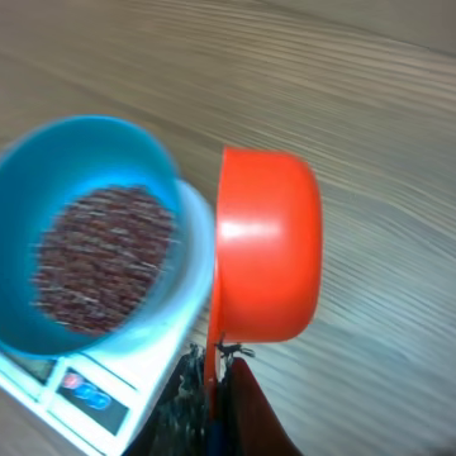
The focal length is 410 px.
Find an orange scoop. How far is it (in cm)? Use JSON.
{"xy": [267, 208], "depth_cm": 11.0}
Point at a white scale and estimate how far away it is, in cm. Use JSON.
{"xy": [90, 392], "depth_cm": 31.8}
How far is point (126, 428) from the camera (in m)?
0.304
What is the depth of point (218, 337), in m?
0.101
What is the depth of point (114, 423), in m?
0.308
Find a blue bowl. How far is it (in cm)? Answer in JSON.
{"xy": [88, 152], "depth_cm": 32.2}
